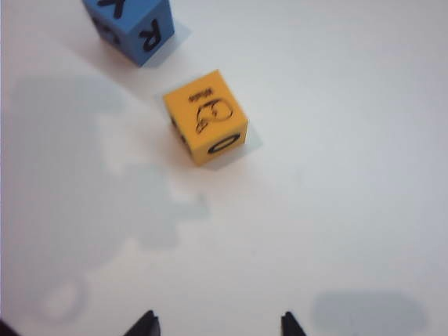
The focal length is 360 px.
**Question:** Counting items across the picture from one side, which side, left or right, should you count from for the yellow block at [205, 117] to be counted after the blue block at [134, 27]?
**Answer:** Left.

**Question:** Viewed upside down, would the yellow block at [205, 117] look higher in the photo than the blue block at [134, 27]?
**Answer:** Yes.

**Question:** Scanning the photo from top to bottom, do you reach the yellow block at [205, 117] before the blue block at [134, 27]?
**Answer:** No.

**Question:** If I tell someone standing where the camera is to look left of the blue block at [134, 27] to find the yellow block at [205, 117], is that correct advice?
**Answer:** No.

